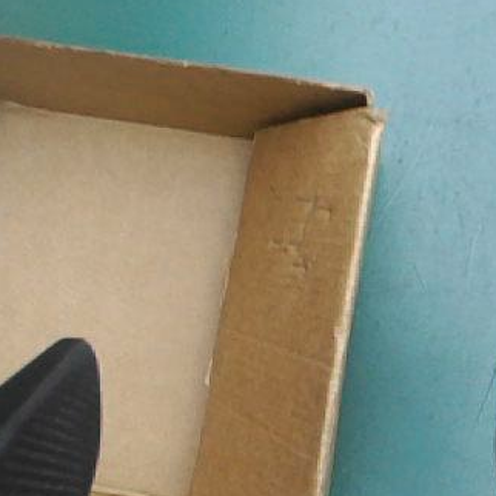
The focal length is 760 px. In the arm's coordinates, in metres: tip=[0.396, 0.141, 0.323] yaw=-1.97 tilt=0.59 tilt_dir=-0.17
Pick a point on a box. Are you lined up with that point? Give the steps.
Box: at (164, 211)
Where the gripper would land: (366, 370)
Offset right in the picture ≈ -0.097 m
Offset up in the picture ≈ 0.073 m
Picture right, in the arm's axes = (cos(yaw), sin(yaw)) = (cos(-1.97), sin(-1.97)) = (-0.389, -0.921)
Picture up, in the arm's axes = (-sin(yaw), cos(yaw)) = (0.921, -0.389)
Move = offset right * picture right + offset up * picture up = -0.097 * (-0.389, -0.921) + 0.073 * (0.921, -0.389) = (0.105, 0.061) m
Goal = tip + move = (0.396, 0.141) + (0.105, 0.061) = (0.501, 0.202) m
Distance to move = sqrt(0.105^2 + 0.061^2) = 0.121 m
Lined up (within 0.02 m)? 0.121 >= 0.02, so no
